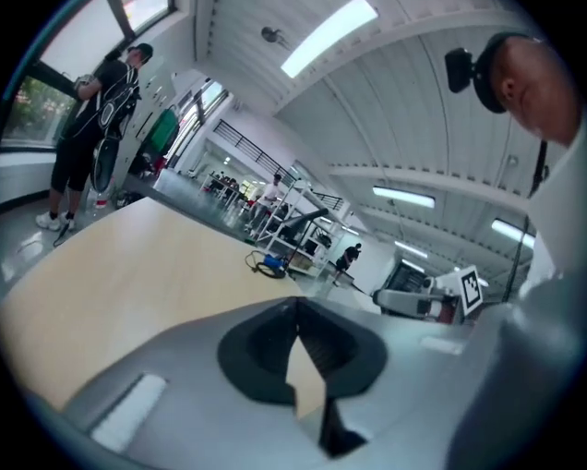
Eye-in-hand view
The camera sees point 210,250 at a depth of 56 cm.
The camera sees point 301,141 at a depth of 243 cm.
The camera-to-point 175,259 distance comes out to 35 cm.
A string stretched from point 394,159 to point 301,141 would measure 173 cm.
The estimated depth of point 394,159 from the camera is 161 cm.
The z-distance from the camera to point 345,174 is 254 cm.
